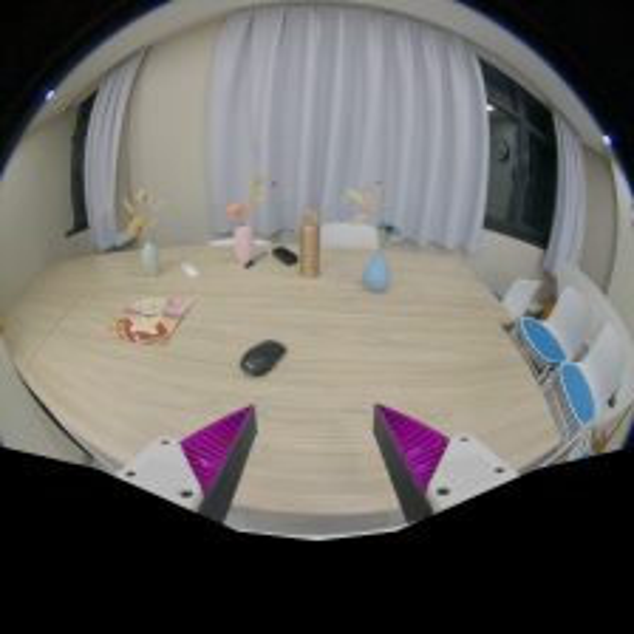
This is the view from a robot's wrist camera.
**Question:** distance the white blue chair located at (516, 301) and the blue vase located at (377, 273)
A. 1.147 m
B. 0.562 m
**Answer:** A

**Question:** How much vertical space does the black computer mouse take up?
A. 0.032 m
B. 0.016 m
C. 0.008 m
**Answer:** A

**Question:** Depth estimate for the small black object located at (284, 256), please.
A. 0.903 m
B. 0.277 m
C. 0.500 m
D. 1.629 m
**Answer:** A

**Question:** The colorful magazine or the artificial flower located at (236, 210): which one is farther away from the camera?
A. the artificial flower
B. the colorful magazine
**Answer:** A

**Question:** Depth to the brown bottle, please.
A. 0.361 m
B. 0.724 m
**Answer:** B

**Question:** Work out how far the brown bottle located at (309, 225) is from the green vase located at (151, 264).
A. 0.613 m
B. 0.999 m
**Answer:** A

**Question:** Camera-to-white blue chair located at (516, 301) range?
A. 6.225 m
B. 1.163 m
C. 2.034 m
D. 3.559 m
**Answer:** B

